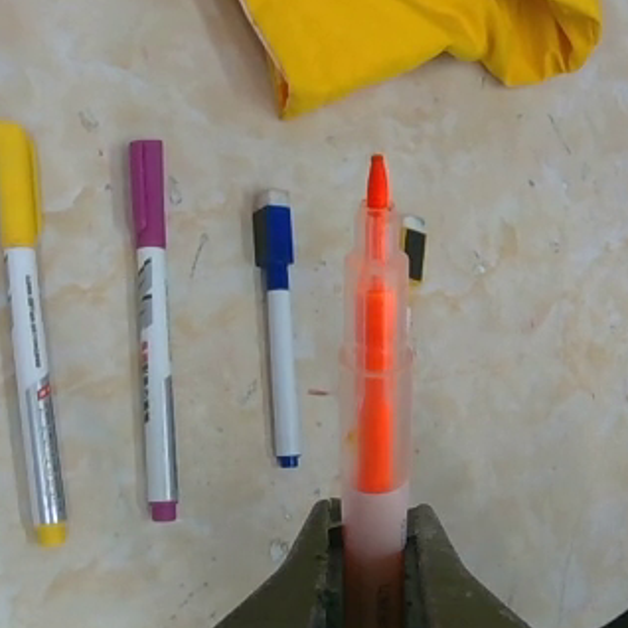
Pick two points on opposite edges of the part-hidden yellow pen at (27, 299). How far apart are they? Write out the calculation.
Physical size ≈ 14.1 cm
Endpoints: (10, 123), (53, 546)
Size in pixels = √((53 - 10)² + (546 - 123)²) = 425 px
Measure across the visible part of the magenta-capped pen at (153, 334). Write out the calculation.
Physical size ≈ 13.7 cm
Endpoints: (145, 140), (162, 519)
Size in pixels = √((162 - 145)² + (519 - 140)²) = 379 px
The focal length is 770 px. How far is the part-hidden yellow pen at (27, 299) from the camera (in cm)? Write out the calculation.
Distance from the camera = focal length · physical size / size in pixels = 770 · 14.1 / 425 = 25.5 cm
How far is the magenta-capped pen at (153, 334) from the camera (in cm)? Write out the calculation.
Distance from the camera = focal length · physical size / size in pixels = 770 · 13.7 / 379 = 27.8 cm
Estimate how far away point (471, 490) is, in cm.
37.1
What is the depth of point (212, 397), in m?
0.299
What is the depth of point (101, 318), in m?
0.277
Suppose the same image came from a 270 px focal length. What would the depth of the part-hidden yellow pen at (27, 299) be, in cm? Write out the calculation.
Distance from the camera = focal length · physical size / size in pixels = 270 · 14.1 / 425 = 9.0 cm
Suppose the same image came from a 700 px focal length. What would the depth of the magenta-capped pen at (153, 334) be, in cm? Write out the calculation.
Distance from the camera = focal length · physical size / size in pixels = 700 · 13.7 / 379 = 25.3 cm
